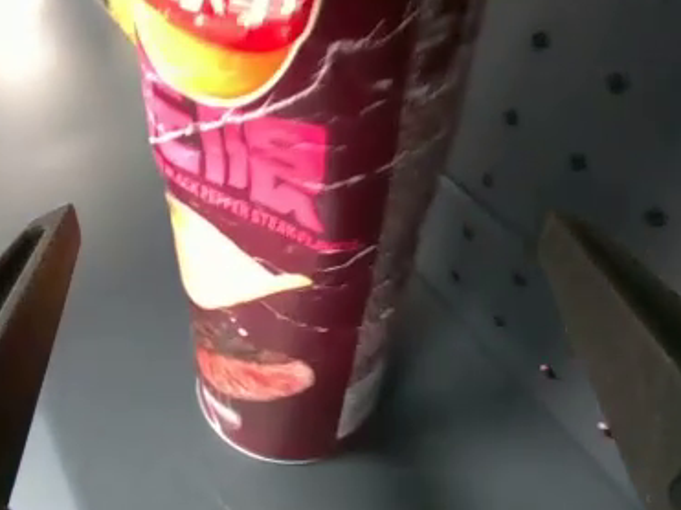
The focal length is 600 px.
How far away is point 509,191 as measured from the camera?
0.706 ft

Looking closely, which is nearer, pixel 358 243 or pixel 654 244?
pixel 358 243

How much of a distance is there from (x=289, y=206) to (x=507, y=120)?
0.105m

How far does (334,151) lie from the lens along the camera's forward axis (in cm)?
11.9

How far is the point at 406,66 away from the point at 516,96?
0.095m

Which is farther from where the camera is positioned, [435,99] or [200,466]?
[200,466]

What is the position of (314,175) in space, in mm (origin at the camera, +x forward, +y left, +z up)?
(123, 6, 16)

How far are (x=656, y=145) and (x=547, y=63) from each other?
3.8 centimetres

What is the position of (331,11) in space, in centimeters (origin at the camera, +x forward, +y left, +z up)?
(10.1, 0.2, 4.1)

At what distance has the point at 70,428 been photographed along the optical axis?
214 millimetres

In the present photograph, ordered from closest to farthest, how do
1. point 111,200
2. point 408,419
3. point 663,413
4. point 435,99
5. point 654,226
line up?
point 663,413 → point 435,99 → point 654,226 → point 408,419 → point 111,200

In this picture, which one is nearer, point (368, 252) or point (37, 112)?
point (368, 252)

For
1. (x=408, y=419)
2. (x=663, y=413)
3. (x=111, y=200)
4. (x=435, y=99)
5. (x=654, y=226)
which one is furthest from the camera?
(x=111, y=200)

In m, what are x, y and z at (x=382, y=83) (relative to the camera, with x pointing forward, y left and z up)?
(0.113, -0.008, 0.032)

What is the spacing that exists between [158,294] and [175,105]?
15.5 centimetres

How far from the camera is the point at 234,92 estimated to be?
11.2 centimetres

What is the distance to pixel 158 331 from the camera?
246 mm

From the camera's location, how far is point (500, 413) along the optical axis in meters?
0.237

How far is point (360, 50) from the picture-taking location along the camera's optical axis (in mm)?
107

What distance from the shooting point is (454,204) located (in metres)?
0.240

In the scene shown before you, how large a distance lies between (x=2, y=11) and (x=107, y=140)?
191 mm

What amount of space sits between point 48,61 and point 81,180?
132mm

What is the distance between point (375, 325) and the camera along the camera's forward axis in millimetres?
167
